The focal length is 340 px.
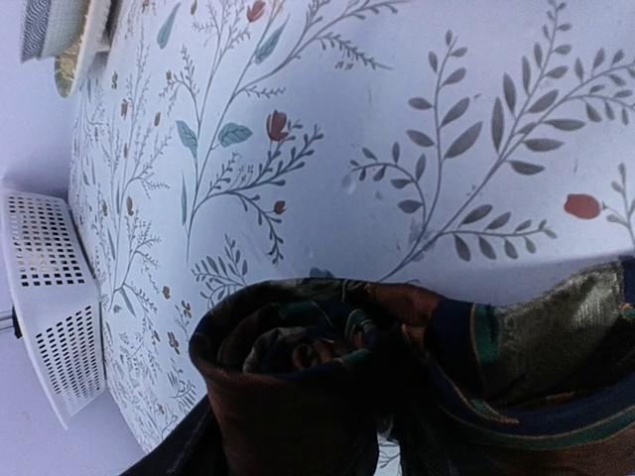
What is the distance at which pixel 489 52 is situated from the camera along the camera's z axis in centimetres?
7.1

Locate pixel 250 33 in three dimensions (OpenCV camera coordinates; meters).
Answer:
(-0.027, -0.083, 0.122)

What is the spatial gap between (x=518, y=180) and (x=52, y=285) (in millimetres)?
400

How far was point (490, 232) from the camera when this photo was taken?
0.080 meters

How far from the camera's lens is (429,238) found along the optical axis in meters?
0.092

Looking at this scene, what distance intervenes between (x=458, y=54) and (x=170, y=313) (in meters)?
0.217

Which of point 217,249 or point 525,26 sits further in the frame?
point 217,249

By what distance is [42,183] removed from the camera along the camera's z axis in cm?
38.5

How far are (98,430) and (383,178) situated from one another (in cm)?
64.4

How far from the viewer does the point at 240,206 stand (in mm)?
142

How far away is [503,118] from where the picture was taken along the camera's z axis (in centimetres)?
7.3

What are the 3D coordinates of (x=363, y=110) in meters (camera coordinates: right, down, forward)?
(0.015, -0.037, 0.098)

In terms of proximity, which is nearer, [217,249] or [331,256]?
[331,256]

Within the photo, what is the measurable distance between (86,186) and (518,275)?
39.3cm

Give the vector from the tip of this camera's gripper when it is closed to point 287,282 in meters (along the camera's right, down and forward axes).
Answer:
(-0.009, -0.037, 0.008)

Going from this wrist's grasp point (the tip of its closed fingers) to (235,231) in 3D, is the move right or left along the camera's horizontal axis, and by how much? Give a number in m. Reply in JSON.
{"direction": "left", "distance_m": 0.035}

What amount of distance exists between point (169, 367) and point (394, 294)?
0.217 m

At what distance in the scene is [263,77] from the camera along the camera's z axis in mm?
121

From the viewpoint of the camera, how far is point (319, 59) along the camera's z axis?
10.4 centimetres

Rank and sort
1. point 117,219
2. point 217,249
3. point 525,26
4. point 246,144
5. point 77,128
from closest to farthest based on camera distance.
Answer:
1. point 525,26
2. point 246,144
3. point 217,249
4. point 117,219
5. point 77,128

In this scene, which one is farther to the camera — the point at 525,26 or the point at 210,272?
the point at 210,272

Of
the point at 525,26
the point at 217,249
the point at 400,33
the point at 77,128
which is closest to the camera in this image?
the point at 525,26

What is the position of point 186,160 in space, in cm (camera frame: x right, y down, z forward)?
(-6.7, -3.8, 16.5)

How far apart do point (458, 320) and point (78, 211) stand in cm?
44.4

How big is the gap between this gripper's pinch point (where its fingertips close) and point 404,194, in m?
0.068

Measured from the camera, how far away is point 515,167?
2.88 inches

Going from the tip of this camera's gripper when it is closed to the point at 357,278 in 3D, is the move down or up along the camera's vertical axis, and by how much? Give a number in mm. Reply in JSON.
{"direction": "up", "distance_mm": 37}
